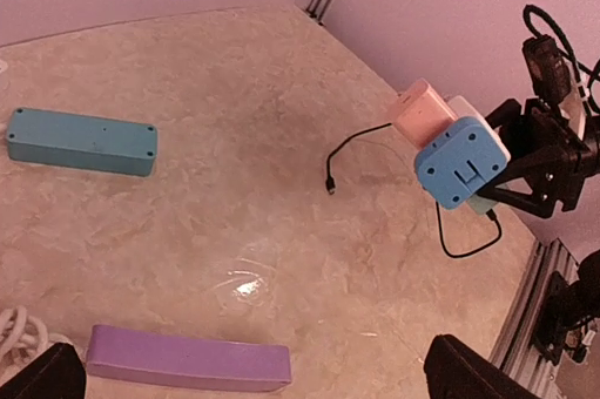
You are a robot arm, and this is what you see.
Which side of the purple power strip would I tap, right or left as seen in the image, to move it closer to the blue plug block near (464, 157)?
Left

Which is horizontally closer to the image's left edge, the blue plug block near (464, 157) or the purple power strip?
The purple power strip

